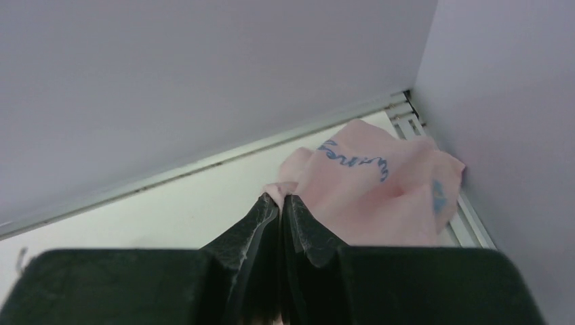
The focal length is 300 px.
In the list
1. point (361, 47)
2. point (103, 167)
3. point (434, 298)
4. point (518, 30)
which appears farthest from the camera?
point (103, 167)

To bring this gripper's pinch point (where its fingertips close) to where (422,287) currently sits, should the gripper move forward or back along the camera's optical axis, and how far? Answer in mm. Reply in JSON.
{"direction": "back", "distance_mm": 118}

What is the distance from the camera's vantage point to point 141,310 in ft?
0.097

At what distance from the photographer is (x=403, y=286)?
0.031 m

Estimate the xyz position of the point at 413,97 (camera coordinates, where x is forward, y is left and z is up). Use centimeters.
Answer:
(63.6, -27.8, 14.1)

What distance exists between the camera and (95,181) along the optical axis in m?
0.617

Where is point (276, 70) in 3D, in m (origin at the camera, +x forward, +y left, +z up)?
(0.476, 0.013, 0.148)

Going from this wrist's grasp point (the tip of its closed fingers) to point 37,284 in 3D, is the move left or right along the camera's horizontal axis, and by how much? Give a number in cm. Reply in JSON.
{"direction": "left", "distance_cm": 2.4}

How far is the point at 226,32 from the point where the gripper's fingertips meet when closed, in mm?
315

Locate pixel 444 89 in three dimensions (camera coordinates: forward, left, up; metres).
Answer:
(0.508, -0.277, 0.127)

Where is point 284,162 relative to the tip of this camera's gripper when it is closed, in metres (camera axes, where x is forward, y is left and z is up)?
(0.428, -0.002, 0.018)

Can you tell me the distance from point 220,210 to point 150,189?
0.181 meters

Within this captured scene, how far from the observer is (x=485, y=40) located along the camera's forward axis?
37.5 cm

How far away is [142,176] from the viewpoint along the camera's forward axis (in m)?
0.648

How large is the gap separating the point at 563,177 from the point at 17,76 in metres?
0.660

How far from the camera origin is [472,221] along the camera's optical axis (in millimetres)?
504

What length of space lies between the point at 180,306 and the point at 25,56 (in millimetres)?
451

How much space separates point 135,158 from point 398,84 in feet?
1.816

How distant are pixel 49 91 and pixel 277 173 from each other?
1.258ft

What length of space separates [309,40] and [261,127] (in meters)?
0.220

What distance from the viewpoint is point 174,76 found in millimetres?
429

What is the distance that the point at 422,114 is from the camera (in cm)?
61.9

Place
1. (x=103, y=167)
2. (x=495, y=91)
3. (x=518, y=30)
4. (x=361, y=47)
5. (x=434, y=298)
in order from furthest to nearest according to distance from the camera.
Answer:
(x=103, y=167), (x=361, y=47), (x=495, y=91), (x=518, y=30), (x=434, y=298)

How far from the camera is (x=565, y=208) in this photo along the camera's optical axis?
1.112 ft

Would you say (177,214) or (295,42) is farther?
(177,214)

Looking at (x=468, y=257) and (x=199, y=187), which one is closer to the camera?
(x=468, y=257)
